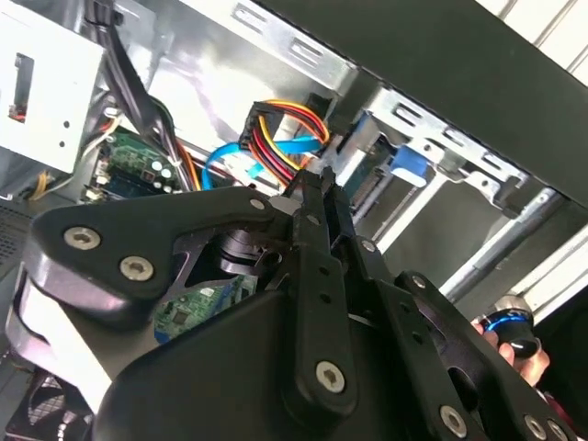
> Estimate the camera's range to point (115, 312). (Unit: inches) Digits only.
2.5
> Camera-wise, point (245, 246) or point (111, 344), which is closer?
point (111, 344)
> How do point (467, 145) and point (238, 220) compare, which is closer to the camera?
point (238, 220)
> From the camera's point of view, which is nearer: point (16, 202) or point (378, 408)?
point (378, 408)
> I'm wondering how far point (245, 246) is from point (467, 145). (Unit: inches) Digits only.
4.1
